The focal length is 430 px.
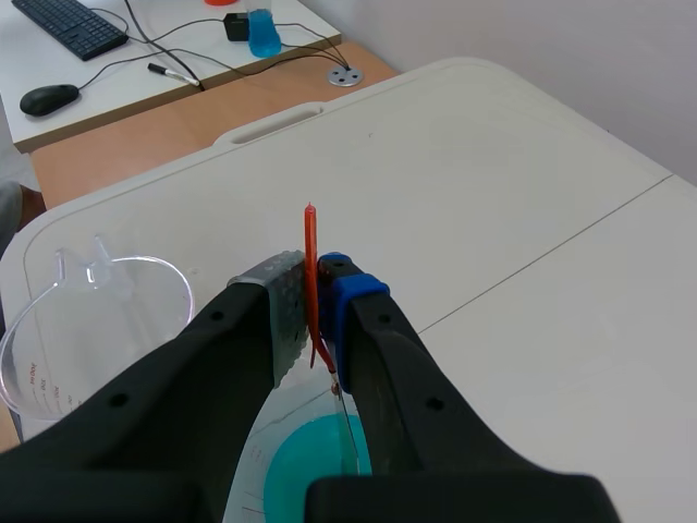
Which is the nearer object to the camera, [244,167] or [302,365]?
[302,365]

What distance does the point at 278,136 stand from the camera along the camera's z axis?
0.422 metres

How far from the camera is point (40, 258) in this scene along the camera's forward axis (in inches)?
13.32

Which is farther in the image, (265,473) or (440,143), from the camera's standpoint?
(440,143)

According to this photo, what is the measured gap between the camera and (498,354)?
293 mm

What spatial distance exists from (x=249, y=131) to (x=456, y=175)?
0.217 meters

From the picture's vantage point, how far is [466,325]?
12.05 inches

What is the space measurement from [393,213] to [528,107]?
8.23 inches

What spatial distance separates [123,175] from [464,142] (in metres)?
0.578

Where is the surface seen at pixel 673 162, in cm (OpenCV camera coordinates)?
(38.5, -11.6, 50.8)

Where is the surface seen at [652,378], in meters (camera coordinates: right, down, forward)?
(0.199, 0.080, 0.280)

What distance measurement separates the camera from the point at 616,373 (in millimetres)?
283

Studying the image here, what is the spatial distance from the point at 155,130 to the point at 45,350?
0.591 meters

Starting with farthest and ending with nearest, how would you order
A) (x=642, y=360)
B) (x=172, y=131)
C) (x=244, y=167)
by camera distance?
(x=172, y=131) → (x=244, y=167) → (x=642, y=360)

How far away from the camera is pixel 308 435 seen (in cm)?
23.2

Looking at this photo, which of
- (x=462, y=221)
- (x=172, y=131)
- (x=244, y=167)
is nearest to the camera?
(x=462, y=221)

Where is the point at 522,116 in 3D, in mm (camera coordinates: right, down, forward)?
(174, -149, 440)

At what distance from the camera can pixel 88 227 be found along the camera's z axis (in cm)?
35.7

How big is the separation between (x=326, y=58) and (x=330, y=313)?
3.015 ft

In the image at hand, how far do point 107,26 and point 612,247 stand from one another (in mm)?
1126

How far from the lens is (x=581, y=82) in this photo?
0.563m

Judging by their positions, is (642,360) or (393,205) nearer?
(642,360)

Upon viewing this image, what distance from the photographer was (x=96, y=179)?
0.710m
